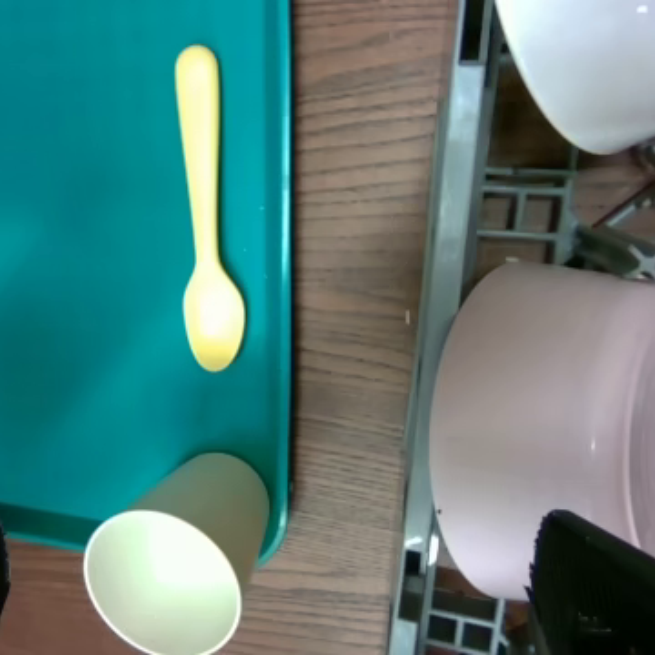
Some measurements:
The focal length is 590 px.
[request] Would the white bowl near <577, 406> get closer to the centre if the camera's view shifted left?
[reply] no
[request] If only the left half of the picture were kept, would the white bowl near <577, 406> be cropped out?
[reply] yes
